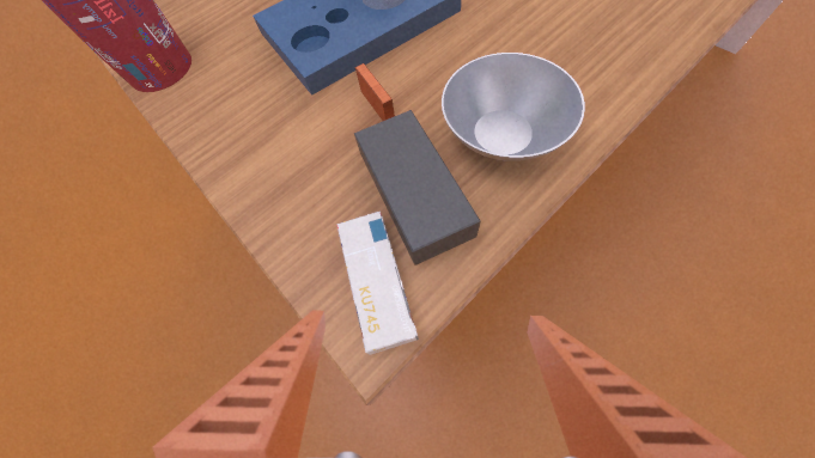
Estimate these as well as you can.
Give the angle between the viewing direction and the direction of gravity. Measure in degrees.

24

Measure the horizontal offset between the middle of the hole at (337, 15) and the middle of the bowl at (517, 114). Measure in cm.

22.1

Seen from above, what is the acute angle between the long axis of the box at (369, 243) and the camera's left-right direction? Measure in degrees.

73

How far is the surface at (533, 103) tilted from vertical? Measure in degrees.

43

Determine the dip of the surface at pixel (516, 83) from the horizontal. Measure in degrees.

51

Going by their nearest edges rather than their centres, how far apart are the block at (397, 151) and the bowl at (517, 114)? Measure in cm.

1.8

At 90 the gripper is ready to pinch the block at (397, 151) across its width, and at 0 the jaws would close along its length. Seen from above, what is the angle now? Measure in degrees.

65

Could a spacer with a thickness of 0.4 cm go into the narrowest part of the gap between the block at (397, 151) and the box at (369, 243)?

yes

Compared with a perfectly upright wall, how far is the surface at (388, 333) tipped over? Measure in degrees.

90

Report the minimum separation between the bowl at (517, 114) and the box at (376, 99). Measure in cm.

4.5

